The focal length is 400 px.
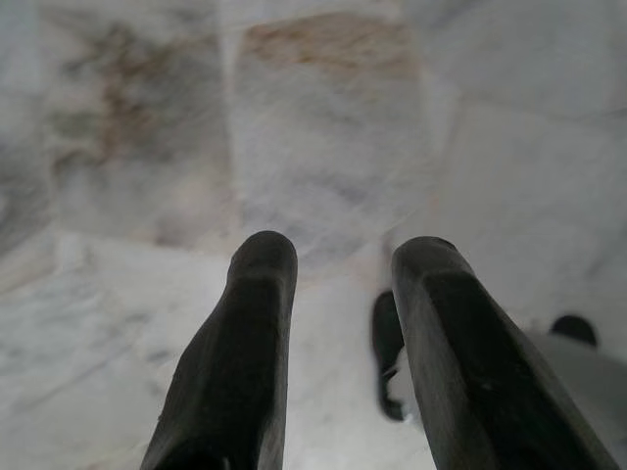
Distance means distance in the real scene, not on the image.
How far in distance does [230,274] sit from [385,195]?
0.558 meters

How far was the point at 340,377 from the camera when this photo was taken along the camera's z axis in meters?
0.626

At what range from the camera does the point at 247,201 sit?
637 mm

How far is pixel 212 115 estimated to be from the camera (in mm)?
642

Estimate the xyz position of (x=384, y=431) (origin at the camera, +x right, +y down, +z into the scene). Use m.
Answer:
(0.106, 0.311, 0.621)

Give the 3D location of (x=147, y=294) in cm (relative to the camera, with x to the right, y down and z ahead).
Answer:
(-27.7, 10.0, 65.0)

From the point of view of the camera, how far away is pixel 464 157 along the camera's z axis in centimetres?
61.6

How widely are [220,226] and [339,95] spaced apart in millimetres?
281

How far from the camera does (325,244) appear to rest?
2.060ft

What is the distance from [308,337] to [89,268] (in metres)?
0.381

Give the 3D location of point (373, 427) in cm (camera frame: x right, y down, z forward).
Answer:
(9.0, 30.5, 62.2)

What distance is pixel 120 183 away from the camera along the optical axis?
65.4cm

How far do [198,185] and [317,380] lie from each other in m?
0.366

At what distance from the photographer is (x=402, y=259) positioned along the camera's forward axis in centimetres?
9.8

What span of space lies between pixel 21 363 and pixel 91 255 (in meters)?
0.224

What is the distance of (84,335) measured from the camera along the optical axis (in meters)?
0.660

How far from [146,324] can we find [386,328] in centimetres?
38.8

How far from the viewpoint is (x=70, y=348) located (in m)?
0.662
